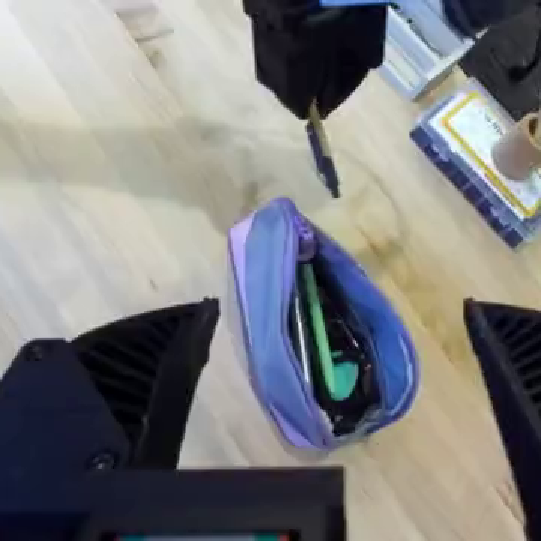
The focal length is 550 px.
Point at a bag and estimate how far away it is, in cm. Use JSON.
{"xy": [275, 239], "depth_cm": 43.9}
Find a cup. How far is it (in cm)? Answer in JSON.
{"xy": [519, 152], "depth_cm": 63.2}
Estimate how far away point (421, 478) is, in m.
0.501
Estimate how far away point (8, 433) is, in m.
0.114
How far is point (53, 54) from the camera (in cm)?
50.8
